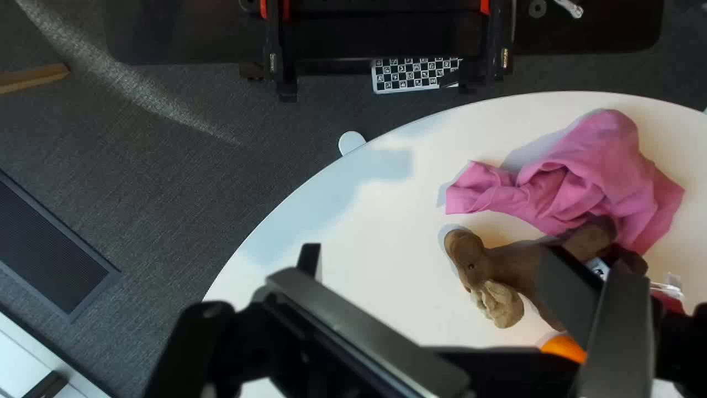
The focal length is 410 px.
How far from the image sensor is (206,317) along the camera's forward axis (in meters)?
0.098

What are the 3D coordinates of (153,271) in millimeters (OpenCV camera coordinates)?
(-667, 231, 1339)

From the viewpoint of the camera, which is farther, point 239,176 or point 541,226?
point 239,176

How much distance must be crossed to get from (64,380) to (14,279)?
38.2 cm

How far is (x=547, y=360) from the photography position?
0.092m

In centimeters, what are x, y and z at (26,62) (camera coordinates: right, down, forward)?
(-98.8, -41.7, 121.8)

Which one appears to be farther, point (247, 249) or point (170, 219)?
point (170, 219)

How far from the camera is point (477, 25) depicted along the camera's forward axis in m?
0.459

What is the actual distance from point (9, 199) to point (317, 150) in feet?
3.279

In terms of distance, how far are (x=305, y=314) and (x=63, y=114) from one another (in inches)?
58.22

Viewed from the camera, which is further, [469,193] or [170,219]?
[170,219]

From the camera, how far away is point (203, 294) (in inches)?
53.09

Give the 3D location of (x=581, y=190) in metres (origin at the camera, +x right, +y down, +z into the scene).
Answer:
(0.232, -0.010, 0.417)

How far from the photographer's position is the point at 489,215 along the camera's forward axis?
480 mm

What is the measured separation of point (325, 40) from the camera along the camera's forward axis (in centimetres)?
46.8

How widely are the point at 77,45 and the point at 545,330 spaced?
4.640ft

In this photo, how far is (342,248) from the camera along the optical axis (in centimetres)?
48.4

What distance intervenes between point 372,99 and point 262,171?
1.332ft

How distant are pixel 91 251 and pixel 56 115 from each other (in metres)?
0.440

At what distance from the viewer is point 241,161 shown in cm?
126.9

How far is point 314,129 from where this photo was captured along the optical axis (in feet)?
4.098
